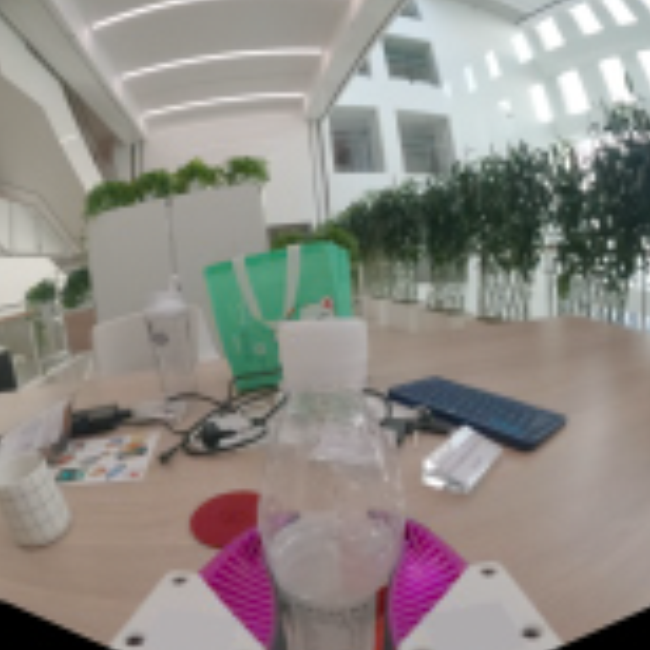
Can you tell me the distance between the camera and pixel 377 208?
439.3 centimetres

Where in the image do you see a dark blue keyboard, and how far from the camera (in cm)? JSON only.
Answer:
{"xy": [495, 419], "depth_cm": 43.5}

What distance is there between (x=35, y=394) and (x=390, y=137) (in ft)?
21.284

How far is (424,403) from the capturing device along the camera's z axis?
520 millimetres

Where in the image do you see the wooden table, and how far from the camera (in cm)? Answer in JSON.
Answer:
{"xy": [601, 445], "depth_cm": 34.2}

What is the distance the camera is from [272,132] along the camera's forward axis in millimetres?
6345

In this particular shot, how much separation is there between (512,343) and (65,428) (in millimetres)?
1031

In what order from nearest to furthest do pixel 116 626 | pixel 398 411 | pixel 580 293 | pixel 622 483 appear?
pixel 116 626 < pixel 622 483 < pixel 398 411 < pixel 580 293

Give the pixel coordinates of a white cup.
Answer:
(31, 508)

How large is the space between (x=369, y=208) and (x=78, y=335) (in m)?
3.642

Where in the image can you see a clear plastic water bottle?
(331, 495)

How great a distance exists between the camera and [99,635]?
0.147 meters

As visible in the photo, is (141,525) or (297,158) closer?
(141,525)

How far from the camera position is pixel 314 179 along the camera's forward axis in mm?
6600

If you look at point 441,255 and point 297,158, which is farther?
point 297,158

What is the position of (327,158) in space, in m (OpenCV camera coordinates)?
(0.019, -3.151, 6.432)

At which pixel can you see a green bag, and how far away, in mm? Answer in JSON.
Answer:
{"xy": [268, 314], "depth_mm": 661}

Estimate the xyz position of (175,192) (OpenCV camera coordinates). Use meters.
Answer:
(-1.221, -1.124, 2.719)

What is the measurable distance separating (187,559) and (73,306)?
3277 millimetres

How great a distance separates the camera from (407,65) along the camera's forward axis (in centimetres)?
498.4

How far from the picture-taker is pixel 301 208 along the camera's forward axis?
665.4 centimetres

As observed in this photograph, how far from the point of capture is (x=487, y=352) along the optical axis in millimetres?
842
